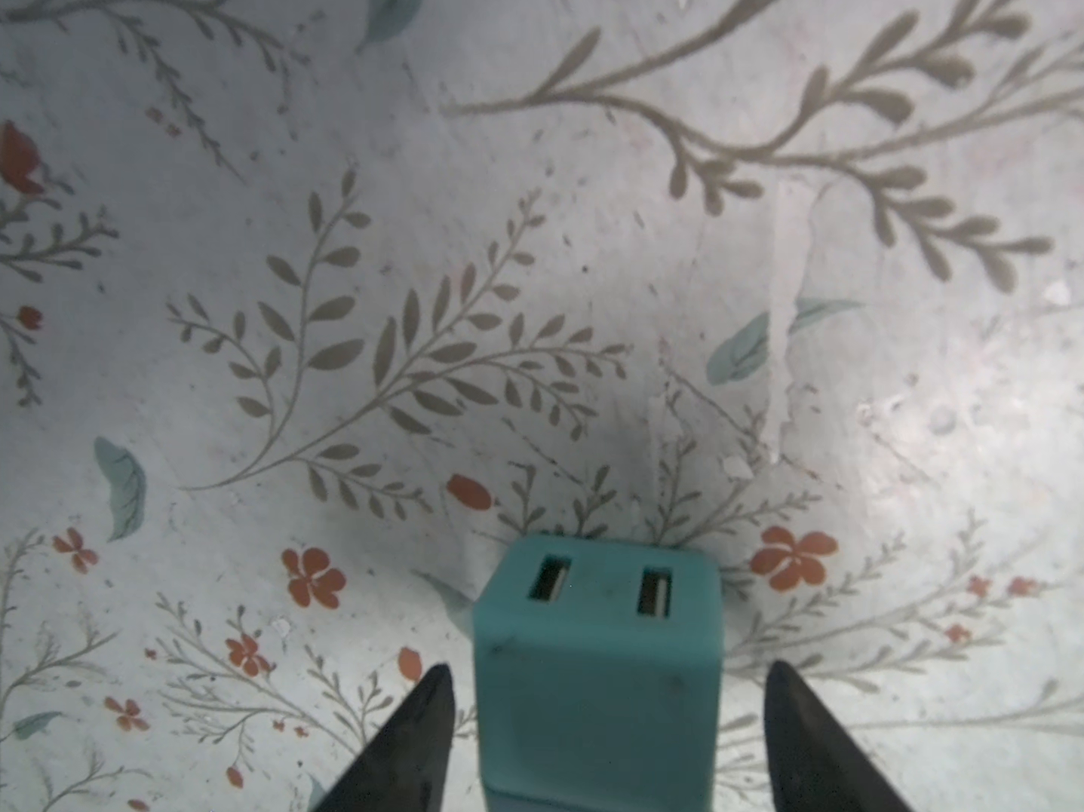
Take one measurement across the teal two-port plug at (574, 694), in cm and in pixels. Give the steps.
Actual size ≈ 3.8 cm
Edges: (476, 687), (718, 706)
Size in the image = √((718 - 476)² + (706 - 687)²) = 243 px
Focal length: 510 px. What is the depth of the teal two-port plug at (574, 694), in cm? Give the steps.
Depth = focal length × actual size / size in the image = 510 × 3.8 / 243 = 8.0 cm
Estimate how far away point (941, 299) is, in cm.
7.5
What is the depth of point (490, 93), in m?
0.077
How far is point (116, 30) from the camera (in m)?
0.084
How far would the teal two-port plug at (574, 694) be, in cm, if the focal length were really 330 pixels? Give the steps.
Depth = focal length × actual size / size in the image = 330 × 3.8 / 243 = 5.2 cm
